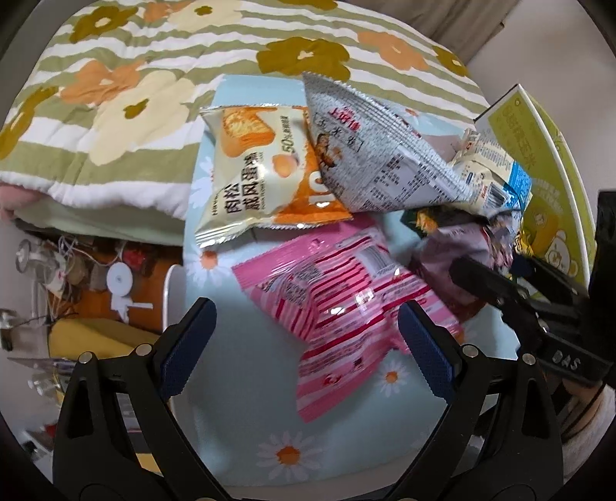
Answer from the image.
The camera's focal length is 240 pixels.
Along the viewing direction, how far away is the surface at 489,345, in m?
0.215 meters

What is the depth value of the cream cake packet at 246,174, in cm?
14.4 centimeters

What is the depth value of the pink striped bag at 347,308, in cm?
12.6 centimeters

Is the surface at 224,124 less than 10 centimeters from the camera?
no

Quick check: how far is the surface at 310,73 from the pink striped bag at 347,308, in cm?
14.2 centimeters

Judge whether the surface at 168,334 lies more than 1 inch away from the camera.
yes

